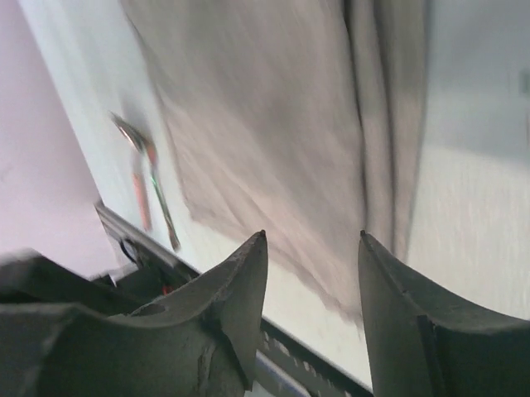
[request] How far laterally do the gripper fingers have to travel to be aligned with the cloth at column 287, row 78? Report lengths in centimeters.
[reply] Left by 1.5 cm
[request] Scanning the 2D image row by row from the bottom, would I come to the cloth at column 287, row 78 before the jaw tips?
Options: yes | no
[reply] no
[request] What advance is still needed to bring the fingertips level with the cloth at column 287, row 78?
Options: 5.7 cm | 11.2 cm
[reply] 11.2 cm
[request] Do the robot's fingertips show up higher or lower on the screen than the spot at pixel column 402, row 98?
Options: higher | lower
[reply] lower
